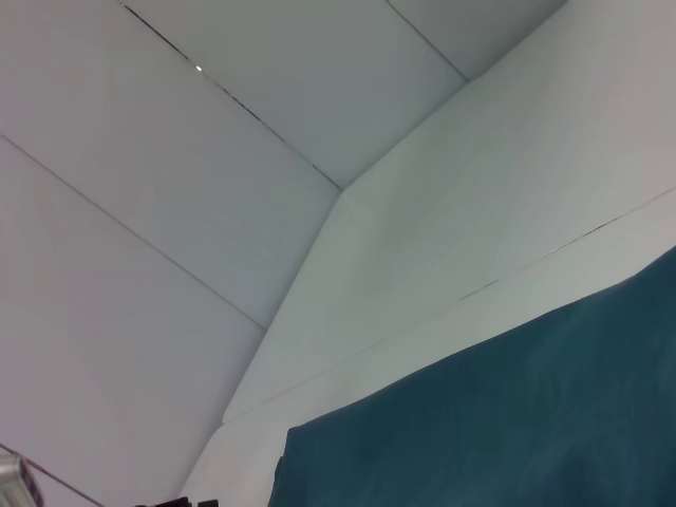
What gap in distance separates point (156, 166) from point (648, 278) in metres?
0.939

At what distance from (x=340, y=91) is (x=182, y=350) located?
55.2cm

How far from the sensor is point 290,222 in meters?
1.289

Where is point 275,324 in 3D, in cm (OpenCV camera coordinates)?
(-12.3, 12.2, 114.3)

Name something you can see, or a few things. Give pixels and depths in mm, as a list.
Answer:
- shirt [507,413]: 433 mm

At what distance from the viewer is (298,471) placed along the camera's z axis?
64.4 cm

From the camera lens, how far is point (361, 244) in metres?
1.023

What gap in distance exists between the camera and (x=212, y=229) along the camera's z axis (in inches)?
46.51

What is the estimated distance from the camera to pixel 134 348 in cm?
101.9

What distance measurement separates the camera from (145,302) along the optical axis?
1057mm

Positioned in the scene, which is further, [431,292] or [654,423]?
[431,292]

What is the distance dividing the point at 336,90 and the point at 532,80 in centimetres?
44.0

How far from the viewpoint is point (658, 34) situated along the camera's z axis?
2.102ft

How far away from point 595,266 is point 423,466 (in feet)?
0.631

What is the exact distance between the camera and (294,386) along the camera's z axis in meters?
0.839

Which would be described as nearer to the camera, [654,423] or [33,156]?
[654,423]

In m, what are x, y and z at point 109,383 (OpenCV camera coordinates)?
(-0.355, 0.193, 0.976)

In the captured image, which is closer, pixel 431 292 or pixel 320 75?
pixel 431 292
